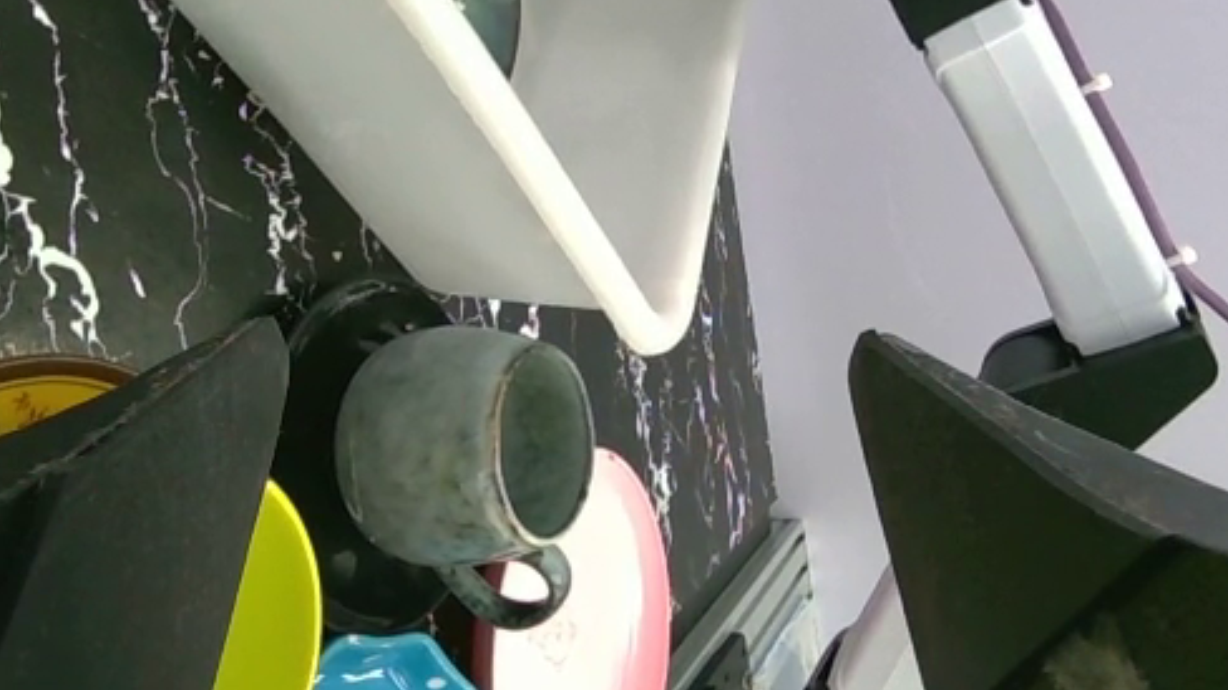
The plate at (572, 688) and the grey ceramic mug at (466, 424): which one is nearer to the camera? grey ceramic mug
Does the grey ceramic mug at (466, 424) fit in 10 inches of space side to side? yes
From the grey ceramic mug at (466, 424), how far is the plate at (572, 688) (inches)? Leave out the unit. 10.5
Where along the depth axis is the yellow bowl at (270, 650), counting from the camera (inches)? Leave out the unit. 12.3
